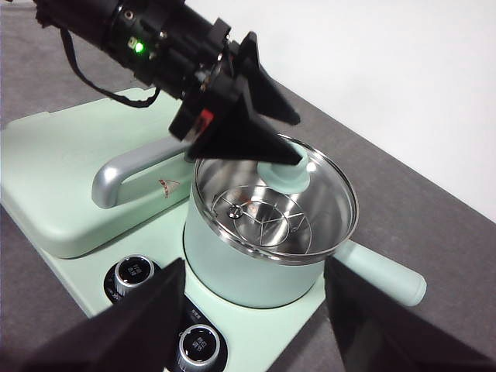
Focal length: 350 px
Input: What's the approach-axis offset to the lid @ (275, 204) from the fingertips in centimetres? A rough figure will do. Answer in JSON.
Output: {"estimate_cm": 24}
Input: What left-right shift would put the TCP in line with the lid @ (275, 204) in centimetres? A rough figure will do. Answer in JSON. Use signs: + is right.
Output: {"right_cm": 2}
